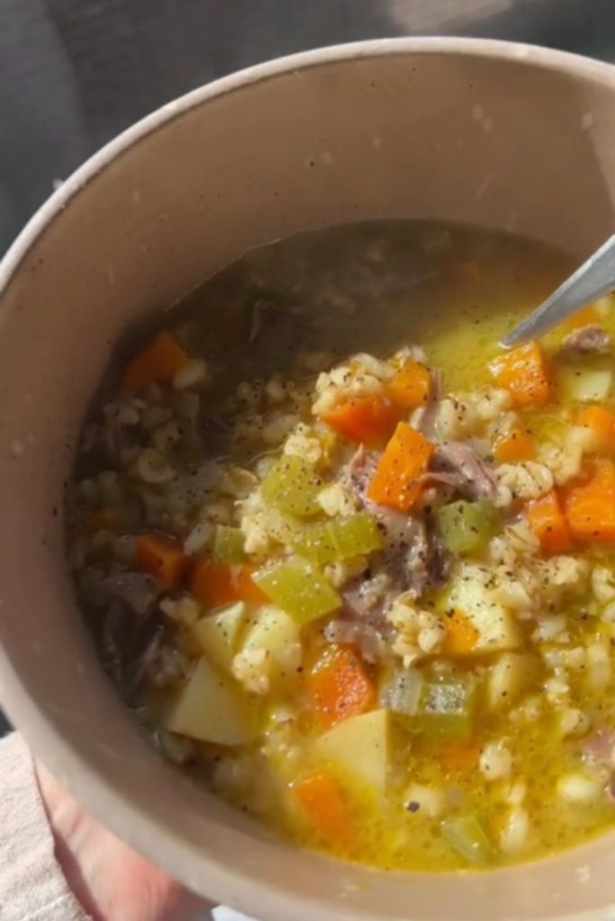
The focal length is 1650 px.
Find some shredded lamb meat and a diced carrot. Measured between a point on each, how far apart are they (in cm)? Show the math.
Shredded lamb meat: pixel (399, 552), depth: about 32.3 cm
Diced carrot: pixel (401, 469), depth: about 32.7 cm
Offset across the image: about 1.6 cm
Depth offset = 32.7 - 32.3 = 0.4 cm
Total distance = sqrt(offset across the image^2 + depth offset^2) = sqrt(1.6^2 + 0.4^2) = 1.6 cm
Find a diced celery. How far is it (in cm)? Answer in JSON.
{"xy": [339, 539], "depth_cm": 32.1}
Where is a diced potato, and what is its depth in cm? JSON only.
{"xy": [483, 610], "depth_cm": 31.6}
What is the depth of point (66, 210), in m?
0.307
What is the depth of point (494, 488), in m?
0.330
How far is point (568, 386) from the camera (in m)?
0.350
